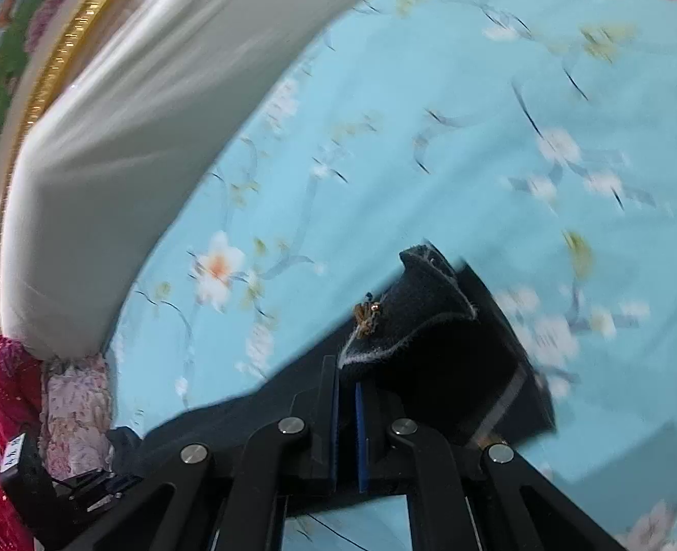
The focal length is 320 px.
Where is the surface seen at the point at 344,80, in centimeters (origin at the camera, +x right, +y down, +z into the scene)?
(0.6, -24.9, 34.7)

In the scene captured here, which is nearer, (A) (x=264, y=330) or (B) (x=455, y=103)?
(B) (x=455, y=103)

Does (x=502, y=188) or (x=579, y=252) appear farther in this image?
(x=502, y=188)

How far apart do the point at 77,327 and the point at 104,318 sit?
0.289 feet

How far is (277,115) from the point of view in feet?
1.362

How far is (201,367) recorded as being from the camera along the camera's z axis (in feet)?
1.265

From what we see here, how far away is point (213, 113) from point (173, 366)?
1.279 feet

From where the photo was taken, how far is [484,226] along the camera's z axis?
193mm

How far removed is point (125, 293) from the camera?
0.542m

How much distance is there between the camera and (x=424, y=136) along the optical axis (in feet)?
0.822

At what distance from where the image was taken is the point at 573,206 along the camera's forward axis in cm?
15.4

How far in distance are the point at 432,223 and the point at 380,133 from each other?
126 millimetres

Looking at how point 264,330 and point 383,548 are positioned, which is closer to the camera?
point 383,548

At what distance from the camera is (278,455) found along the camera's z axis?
2.53 inches

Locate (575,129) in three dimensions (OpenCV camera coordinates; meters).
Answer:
(0.169, -0.107, 0.160)

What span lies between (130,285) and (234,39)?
1.602ft

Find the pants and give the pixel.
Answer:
(429,335)

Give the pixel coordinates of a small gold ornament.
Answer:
(368, 317)

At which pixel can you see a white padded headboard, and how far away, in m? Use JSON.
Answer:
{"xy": [143, 115], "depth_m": 0.362}

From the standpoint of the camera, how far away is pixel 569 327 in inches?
5.30
